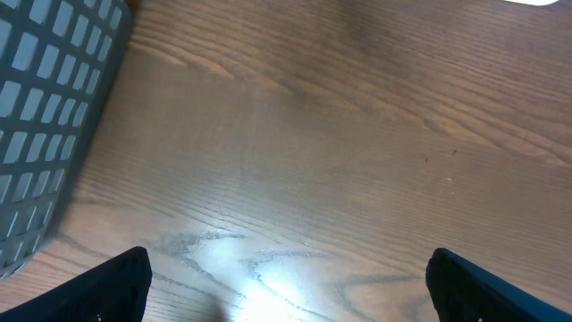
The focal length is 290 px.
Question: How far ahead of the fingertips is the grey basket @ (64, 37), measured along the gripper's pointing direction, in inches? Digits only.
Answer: 7.4

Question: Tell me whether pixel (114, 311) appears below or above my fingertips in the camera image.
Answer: below

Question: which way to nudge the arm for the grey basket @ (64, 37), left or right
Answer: left

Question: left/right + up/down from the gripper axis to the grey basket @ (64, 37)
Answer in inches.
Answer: left: 7.3, up: 2.4

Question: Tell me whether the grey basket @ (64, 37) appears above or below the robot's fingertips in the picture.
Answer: above

